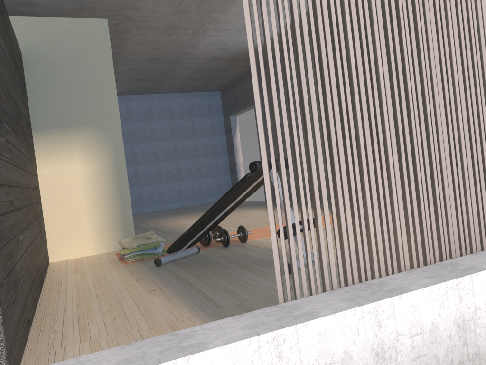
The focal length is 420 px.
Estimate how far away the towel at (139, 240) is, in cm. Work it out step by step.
Endpoints: (120, 244), (160, 236)
Real span: about 38.8 cm
Span in pixels = sqrt((160 - 120)^2 + (244 - 236)^2) = 41 px
Depth = focal length * real span / span in pixels = 420 * 38.8 / 41 = 397.5 cm
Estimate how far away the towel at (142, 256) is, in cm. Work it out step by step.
Endpoints: (124, 259), (166, 252)
Real span: about 40.9 cm
Span in pixels = sqrt((166 - 124)^2 + (259 - 252)^2) = 43 px
Depth = focal length * real span / span in pixels = 420 * 40.9 / 43 = 399.5 cm
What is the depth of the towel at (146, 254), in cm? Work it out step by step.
Endpoints: (124, 257), (166, 252)
Real span: about 40.6 cm
Span in pixels = sqrt((166 - 124)^2 + (257 - 252)^2) = 42 px
Depth = focal length * real span / span in pixels = 420 * 40.6 / 42 = 406.0 cm
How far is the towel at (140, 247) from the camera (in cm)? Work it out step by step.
Endpoints: (120, 252), (160, 244)
Real span: about 38.4 cm
Span in pixels = sqrt((160 - 120)^2 + (252 - 244)^2) = 41 px
Depth = focal length * real span / span in pixels = 420 * 38.4 / 41 = 393.4 cm
